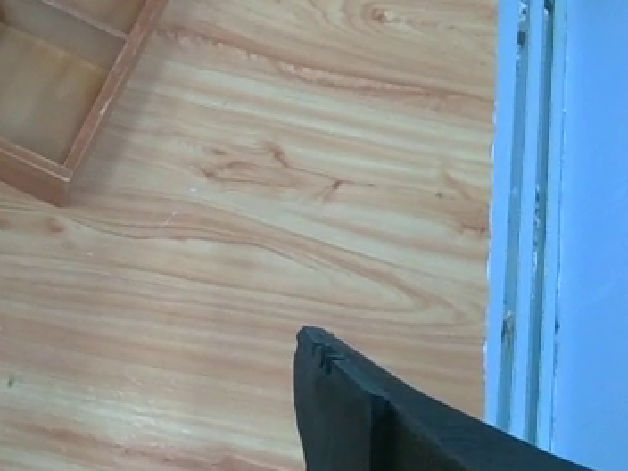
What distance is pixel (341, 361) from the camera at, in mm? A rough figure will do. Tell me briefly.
Around 127 millimetres.

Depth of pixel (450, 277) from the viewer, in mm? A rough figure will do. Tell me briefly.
492 millimetres.

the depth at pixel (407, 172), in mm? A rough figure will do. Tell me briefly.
501 millimetres from the camera.

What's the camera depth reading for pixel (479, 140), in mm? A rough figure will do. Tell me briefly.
526 millimetres from the camera.

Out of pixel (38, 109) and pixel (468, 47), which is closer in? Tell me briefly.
The closer one is pixel (38, 109).

